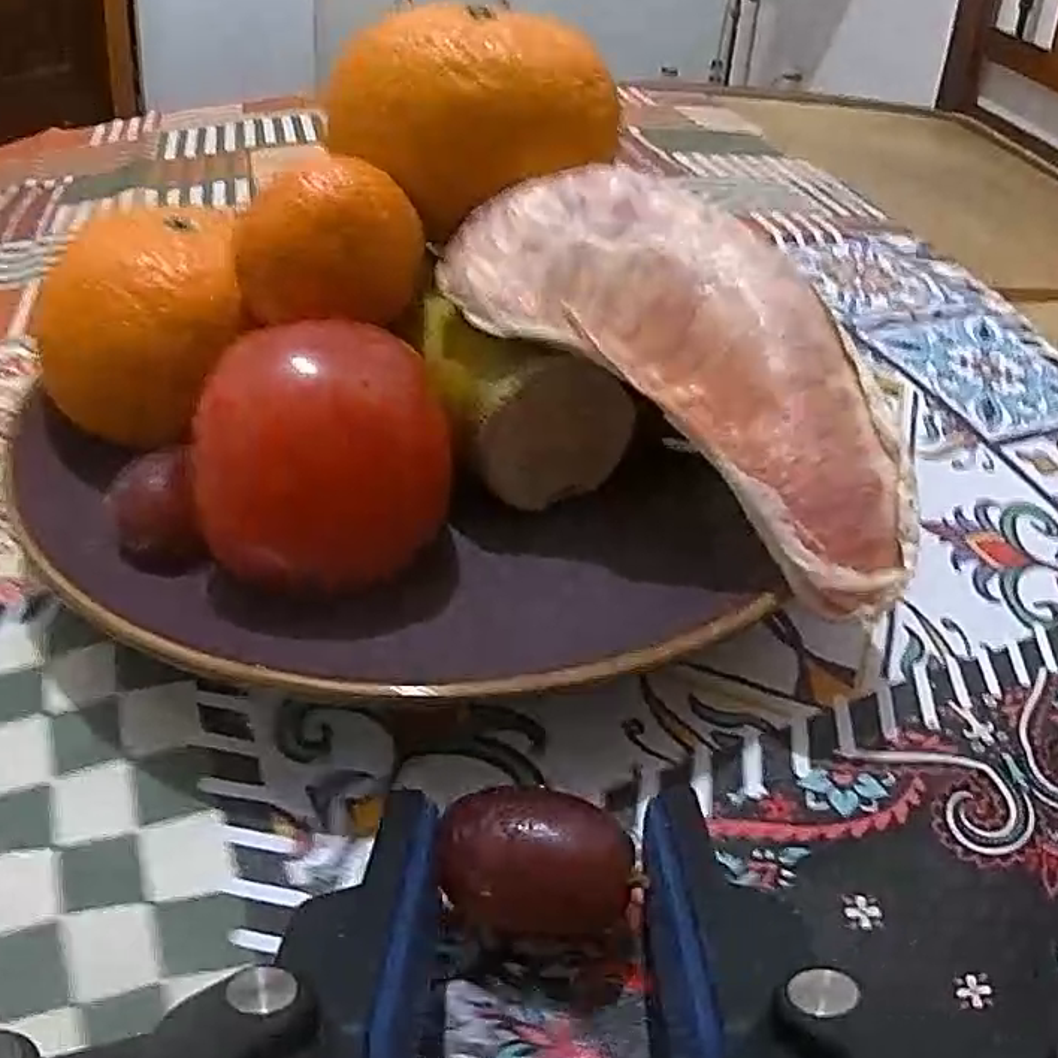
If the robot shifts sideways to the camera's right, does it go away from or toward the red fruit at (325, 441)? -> away from
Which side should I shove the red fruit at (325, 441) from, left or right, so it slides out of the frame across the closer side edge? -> right
